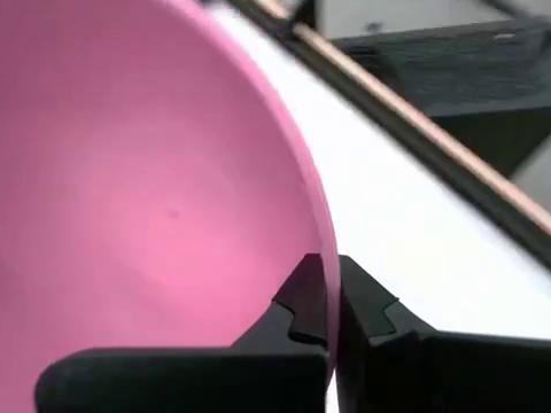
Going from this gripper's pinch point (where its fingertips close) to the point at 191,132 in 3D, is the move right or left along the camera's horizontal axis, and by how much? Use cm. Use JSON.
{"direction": "left", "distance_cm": 4.0}

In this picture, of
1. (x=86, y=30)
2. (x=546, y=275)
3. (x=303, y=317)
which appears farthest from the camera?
(x=546, y=275)

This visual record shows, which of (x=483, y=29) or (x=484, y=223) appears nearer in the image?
(x=484, y=223)

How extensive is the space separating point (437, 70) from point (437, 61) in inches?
0.91

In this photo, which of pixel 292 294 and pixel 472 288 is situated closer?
pixel 292 294

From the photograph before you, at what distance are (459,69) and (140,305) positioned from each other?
2.508ft

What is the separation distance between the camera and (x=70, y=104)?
12.5 cm

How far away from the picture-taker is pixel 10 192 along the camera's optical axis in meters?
0.135

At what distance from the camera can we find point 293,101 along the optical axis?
1.504 feet

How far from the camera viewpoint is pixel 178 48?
4.01 inches

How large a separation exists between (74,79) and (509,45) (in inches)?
33.15

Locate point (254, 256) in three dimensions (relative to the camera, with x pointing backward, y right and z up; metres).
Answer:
(-0.122, -0.007, -0.017)

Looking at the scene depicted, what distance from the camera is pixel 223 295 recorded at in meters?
0.129

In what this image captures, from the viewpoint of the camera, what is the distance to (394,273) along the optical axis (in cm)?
34.9

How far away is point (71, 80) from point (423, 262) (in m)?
0.322

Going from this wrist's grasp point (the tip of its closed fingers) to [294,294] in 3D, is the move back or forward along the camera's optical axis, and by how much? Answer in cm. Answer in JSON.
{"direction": "back", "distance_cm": 3.2}

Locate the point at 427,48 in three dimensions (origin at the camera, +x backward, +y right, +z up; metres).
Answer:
(-0.735, 0.306, 0.317)

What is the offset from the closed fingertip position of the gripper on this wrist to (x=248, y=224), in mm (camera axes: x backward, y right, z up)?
(-13, -22, 13)

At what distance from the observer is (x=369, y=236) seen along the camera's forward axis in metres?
0.369

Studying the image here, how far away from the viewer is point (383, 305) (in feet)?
0.232

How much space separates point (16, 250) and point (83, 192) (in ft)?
0.112

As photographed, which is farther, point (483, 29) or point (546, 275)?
point (483, 29)

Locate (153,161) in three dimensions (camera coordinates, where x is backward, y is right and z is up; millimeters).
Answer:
(-129, -42, 16)

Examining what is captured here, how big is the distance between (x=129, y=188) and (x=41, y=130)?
3.5cm

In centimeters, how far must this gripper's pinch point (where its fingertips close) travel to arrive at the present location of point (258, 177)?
3.4

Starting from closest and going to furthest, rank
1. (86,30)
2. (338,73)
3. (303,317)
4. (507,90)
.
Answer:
(303,317)
(86,30)
(338,73)
(507,90)

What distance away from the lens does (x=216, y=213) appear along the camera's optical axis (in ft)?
0.416
